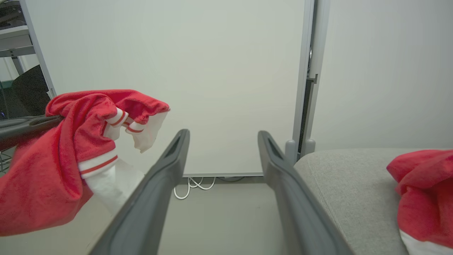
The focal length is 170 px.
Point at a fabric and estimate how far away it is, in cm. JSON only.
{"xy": [44, 190], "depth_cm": 14.2}
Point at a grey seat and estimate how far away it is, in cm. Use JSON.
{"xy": [351, 183], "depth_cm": 31.6}
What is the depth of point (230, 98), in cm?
66.4
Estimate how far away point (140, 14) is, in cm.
56.4
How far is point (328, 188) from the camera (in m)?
0.328
